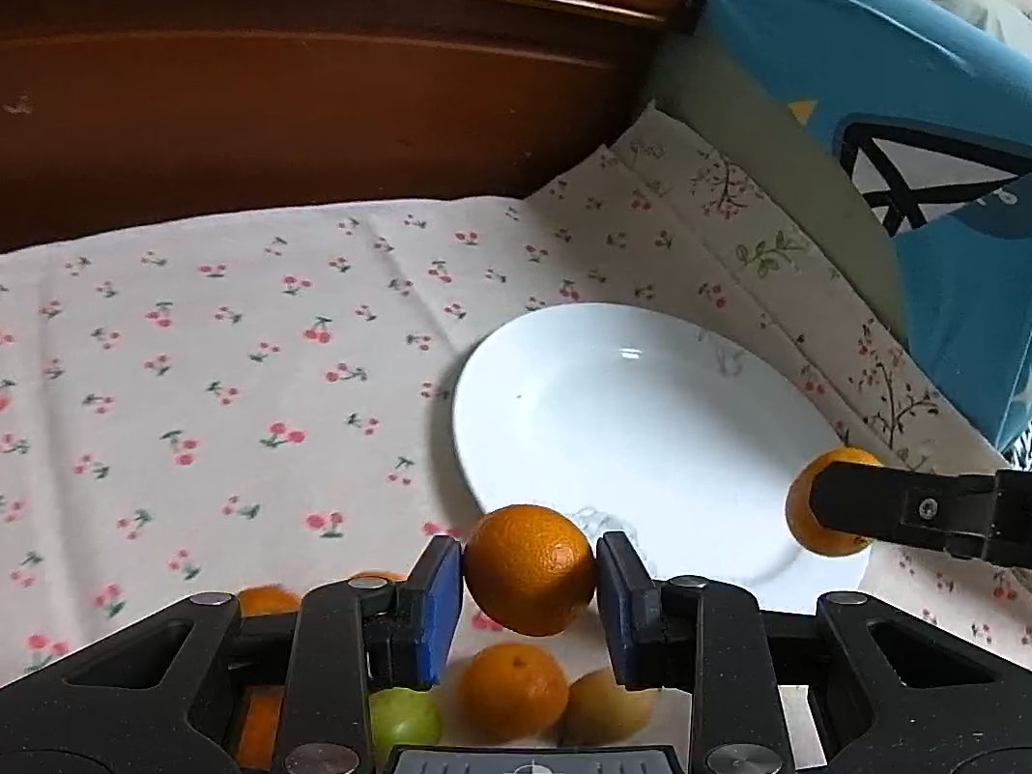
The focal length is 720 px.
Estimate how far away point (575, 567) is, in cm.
13.8
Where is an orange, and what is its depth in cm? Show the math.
Position in the image: (530, 571)
Edge pixels: (501, 624), (557, 513)
Size in pixels = √((557 − 501)² + (624 − 513)²) = 124 px
Physical size ≈ 2.5 cm
Depth = focal length × physical size / size in pixels = 720 × 2.5 / 124 = 14.5 cm
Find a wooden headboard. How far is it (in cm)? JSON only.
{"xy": [304, 43], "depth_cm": 34.1}
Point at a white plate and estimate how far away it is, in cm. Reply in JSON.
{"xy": [621, 418], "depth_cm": 34.0}
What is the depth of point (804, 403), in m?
0.372
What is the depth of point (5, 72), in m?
0.267
